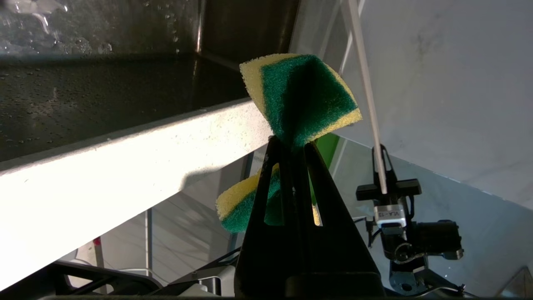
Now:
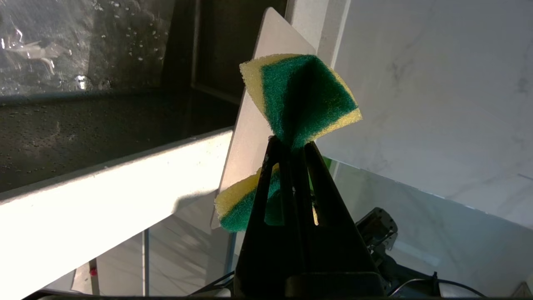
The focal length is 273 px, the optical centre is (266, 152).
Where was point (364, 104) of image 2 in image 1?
[382, 79]
